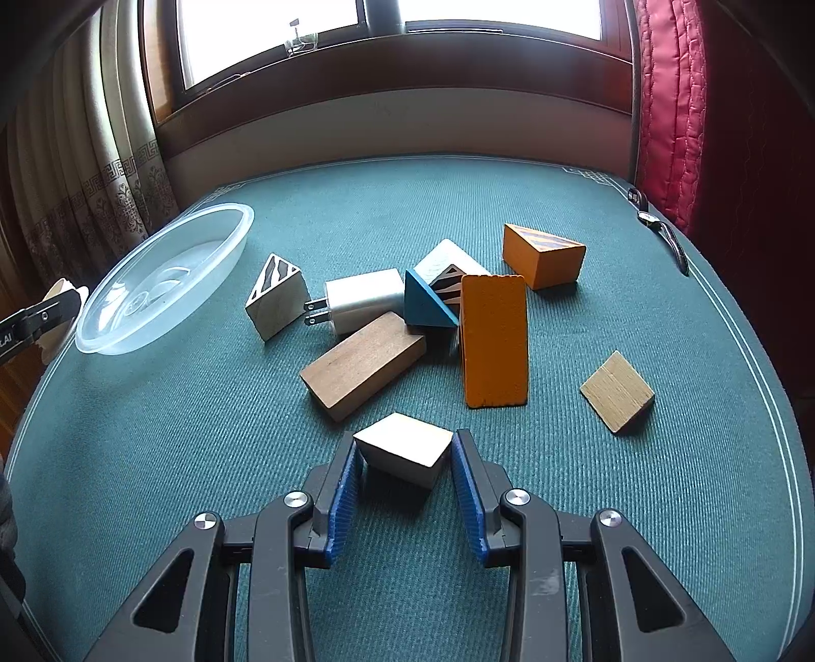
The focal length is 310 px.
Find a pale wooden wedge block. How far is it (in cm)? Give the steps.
Location: (405, 448)
Edges: (356, 432), (443, 461)
Size in pixels = √((443 − 356)² + (461 − 432)²) = 92 px
Physical size ≈ 3.4 cm
Depth = focal length × physical size / size in pixels = 310 × 3.4 / 92 = 11.5 cm
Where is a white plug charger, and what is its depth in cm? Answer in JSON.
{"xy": [362, 303], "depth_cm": 15.9}
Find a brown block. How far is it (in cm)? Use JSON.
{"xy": [362, 364], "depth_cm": 14.1}
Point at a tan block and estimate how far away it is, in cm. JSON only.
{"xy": [617, 392], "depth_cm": 12.2}
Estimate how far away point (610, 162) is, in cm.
38.3
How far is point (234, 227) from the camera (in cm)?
27.2
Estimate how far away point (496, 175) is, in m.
0.336
